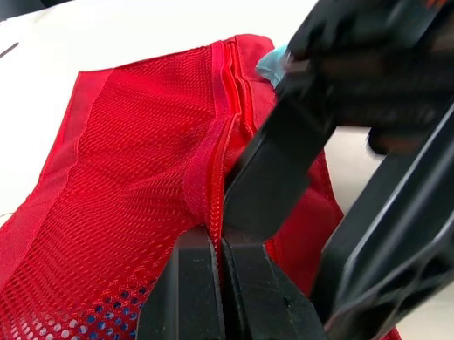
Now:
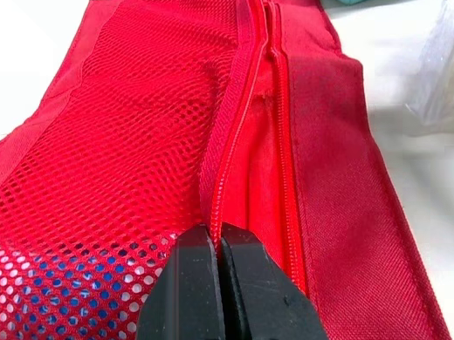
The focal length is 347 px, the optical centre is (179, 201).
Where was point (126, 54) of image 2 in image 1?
[117, 131]
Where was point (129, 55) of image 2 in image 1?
[121, 132]
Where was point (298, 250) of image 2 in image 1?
hidden
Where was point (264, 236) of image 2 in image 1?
hidden
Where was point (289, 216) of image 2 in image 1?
hidden
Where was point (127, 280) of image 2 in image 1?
out of view
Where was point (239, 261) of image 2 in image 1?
on the gripper
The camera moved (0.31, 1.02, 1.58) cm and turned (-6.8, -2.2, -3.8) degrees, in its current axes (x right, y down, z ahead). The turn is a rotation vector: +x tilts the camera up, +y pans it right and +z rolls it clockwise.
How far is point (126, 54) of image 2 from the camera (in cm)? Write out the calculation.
Match in image 1: (117, 131)
Lens distortion: small
With the camera's turn undone = (117, 131) rotated by (6.8, 2.2, 3.8) degrees = (135, 84)
Parallax in y = 84 - 54 = 30 px
Pixels from centre = 84 - 201 = -117 px
Depth = (focal length × move down - pixels from centre × move ahead) / parallax = (347 × 1.02 - (-117) × 1.58) / 30 = (353.94 - (-184.86)) / 30 = 538.8 / 30 = 18.0 cm
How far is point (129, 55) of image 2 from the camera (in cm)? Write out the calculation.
Match in image 1: (121, 132)
Lens distortion: small
With the camera's turn undone = (121, 132) rotated by (6.8, 2.2, 3.8) degrees = (139, 85)
Parallax in y = 85 - 55 = 30 px
Pixels from centre = 85 - 201 = -116 px
Depth = (focal length × move down - pixels from centre × move ahead) / parallax = (347 × 1.02 - (-116) × 1.58) / 30 = (353.94 - (-183.28)) / 30 = 537.22 / 30 = 17.9 cm
